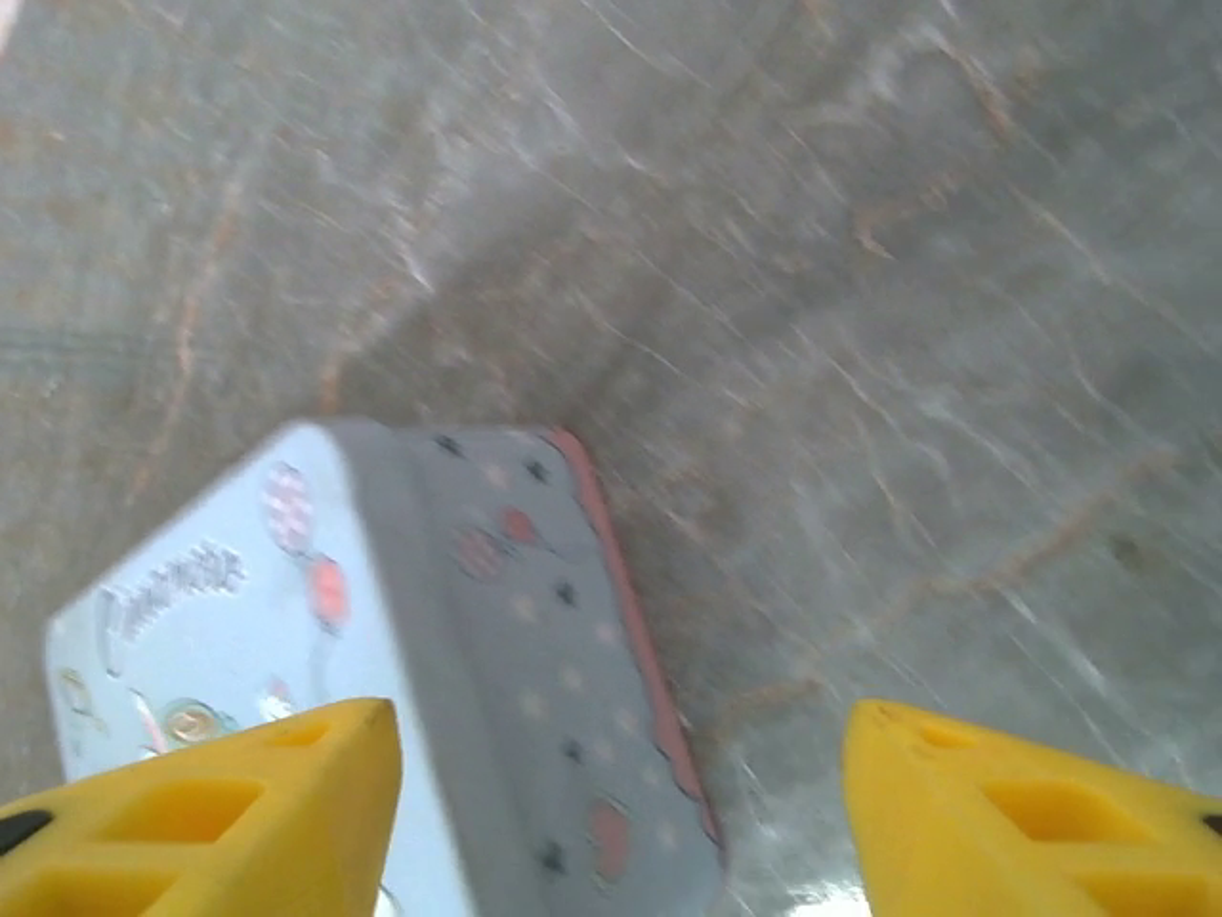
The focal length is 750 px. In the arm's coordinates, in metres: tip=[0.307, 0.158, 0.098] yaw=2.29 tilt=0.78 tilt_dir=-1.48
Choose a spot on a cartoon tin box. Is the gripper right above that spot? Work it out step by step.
Cartoon tin box: pixel (434, 572)
Spot straight below the gripper: (860, 610)
Gap right in the image ≈ -0.060 m
Gap up in the image ≈ 0.010 m
Image right, in the arm's axes = (cos(yaw), sin(yaw)) = (cos(2.29), sin(2.29)) = (-0.659, 0.752)
Image up, in the arm's axes = (-sin(yaw), cos(yaw)) = (-0.752, -0.659)
Move = gap right * image right + gap up * image up = -0.060 * (-0.659, 0.752) + 0.010 * (-0.752, -0.659) = (0.032, -0.052) m
Target = tip + move = (0.307, 0.158) + (0.032, -0.052) = (0.339, 0.106) m
Distance to move = sqrt(0.032^2 + (-0.052)^2) = 0.061 m
Lined up (within 0.02 m)? 0.061 >= 0.02, so no
